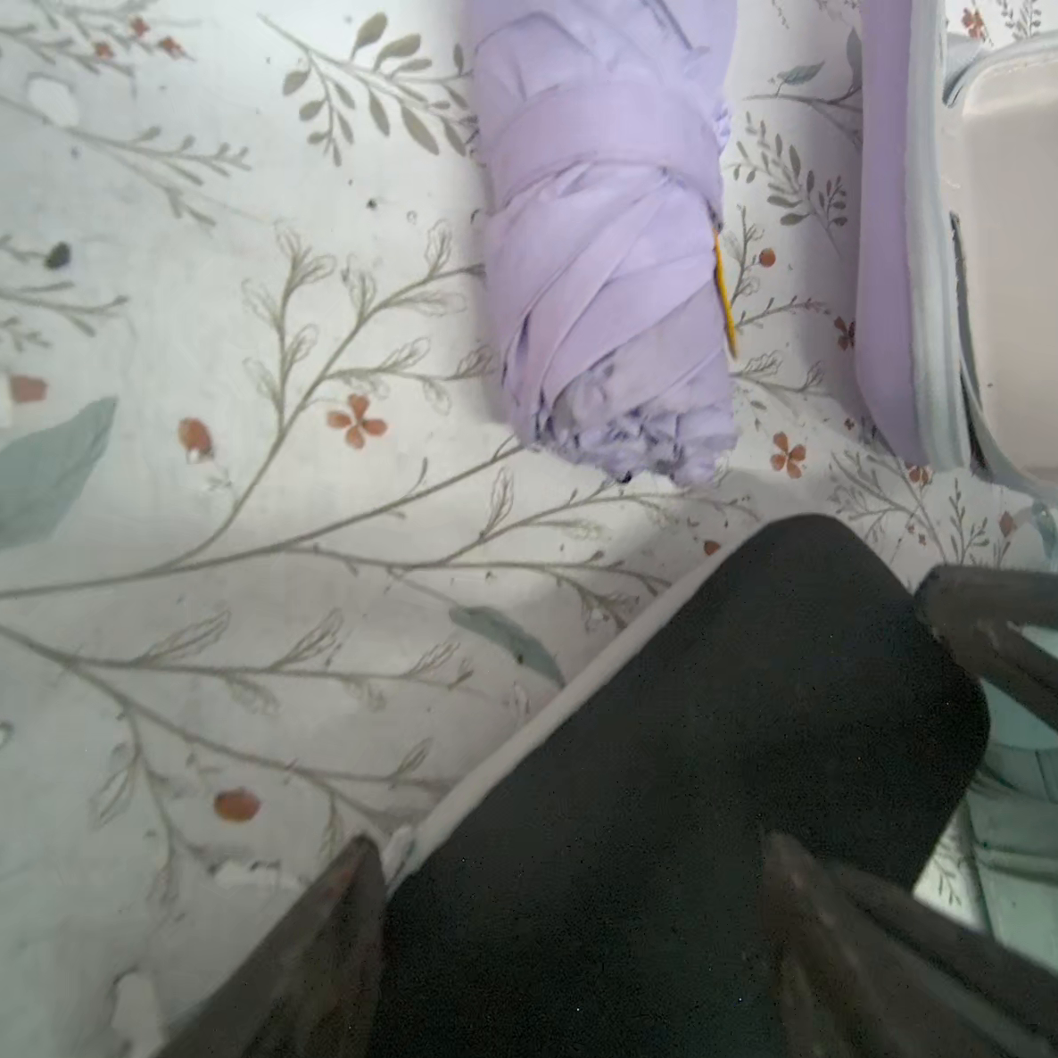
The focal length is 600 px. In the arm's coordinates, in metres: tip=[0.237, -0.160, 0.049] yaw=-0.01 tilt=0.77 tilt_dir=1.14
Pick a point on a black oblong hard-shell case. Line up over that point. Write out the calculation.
Black oblong hard-shell case: pixel (698, 703)
Spot straight below the gripper: (532, 825)
Error right in the image ≈ 0.039 m
Error up in the image ≈ 0.022 m
Image right, in the arm's axes = (cos(yaw), sin(yaw)) = (cos(-0.01), sin(-0.01)) = (1.000, -0.010)
Image up, in the arm's axes = (-sin(yaw), cos(yaw)) = (0.010, 1.000)
Move = error right × image right + error up × image up = 0.039 × (1.000, -0.010) + 0.022 × (0.010, 1.000) = (0.039, 0.022) m
New position = tip + move = (0.237, -0.160) + (0.039, 0.022) = (0.276, -0.138) m
Length of the move = √(0.039² + 0.022²) = 0.045 m
Lined up already (within 0.02 m)? 0.045 ≥ 0.02, so no
